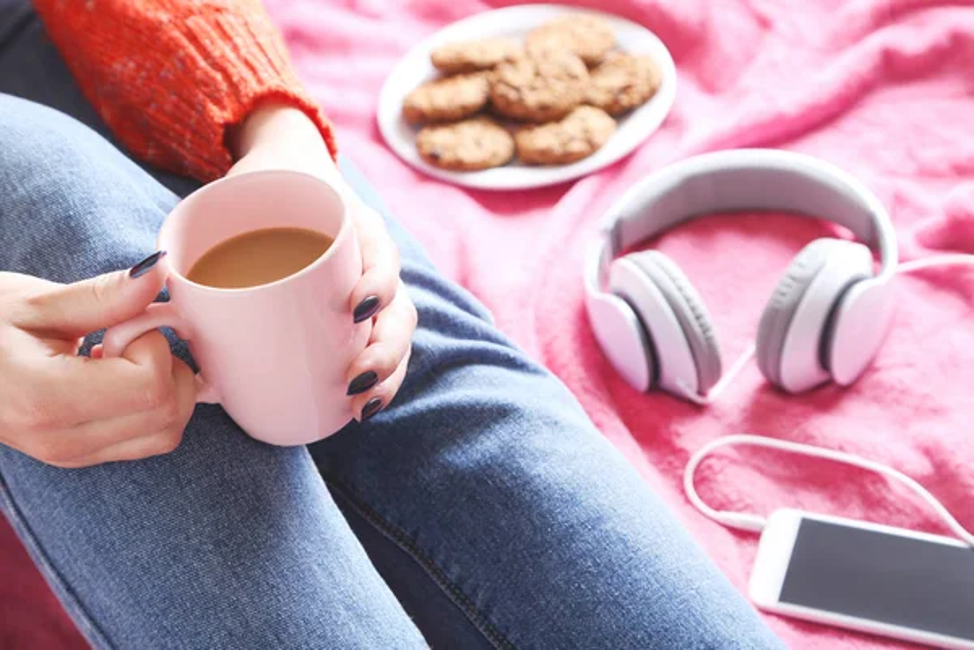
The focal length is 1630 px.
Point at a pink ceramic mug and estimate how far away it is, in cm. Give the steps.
Pixel: (267, 320)
Opposite edges: (234, 177), (293, 444)
Size in pixels = sqrt((293 - 234)^2 + (444 - 177)^2) = 273 px
Physical size ≈ 10.6 cm
Depth = focal length * physical size / size in pixels = 1630 * 10.6 / 273 = 63.3 cm
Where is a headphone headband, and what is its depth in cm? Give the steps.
Pixel: (745, 195)
Opposite edges: (609, 212), (875, 195)
Size in pixels = sqrt((875 - 609)^2 + (212 - 195)^2) = 267 px
Physical size ≈ 15.6 cm
Depth = focal length * physical size / size in pixels = 1630 * 15.6 / 267 = 95.2 cm
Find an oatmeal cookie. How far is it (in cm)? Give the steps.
Pixel: (565, 137)
Opposite edges: (518, 151), (614, 122)
Size in pixels = sqrt((614 - 518)^2 + (151 - 122)^2) = 100 px
Physical size ≈ 6.3 cm
Depth = focal length * physical size / size in pixels = 1630 * 6.3 / 100 = 102.7 cm
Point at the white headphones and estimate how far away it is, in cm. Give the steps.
Pixel: (802, 303)
Opposite edges: (588, 290), (896, 260)
Size in pixels = sqrt((896 - 588)^2 + (290 - 260)^2) = 309 px
Physical size ≈ 16.7 cm
Depth = focal length * physical size / size in pixels = 1630 * 16.7 / 309 = 88.1 cm
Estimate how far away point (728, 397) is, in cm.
91.3
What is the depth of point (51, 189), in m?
0.72
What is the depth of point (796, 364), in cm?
86.7
